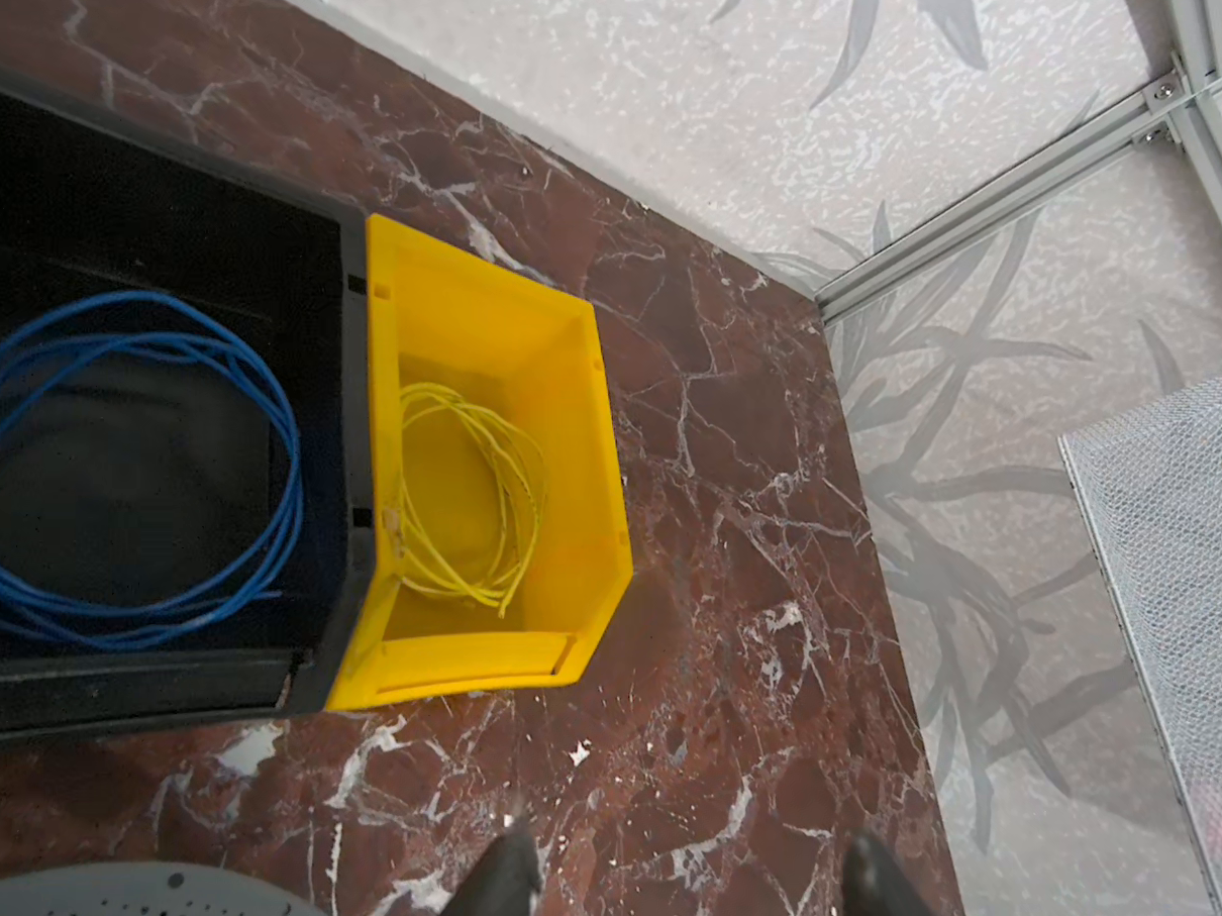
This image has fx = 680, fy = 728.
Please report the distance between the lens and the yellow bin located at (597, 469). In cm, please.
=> The yellow bin located at (597, 469) sits about 33.8 cm away.
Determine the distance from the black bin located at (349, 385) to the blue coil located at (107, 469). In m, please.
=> Estimated: 0.095 m.
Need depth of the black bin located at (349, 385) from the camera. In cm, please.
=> 24.9 cm, roughly.
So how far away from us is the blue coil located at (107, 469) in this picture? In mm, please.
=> I'd say 251 mm.
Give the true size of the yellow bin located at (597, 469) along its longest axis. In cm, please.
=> It comes to about 18.2 cm.
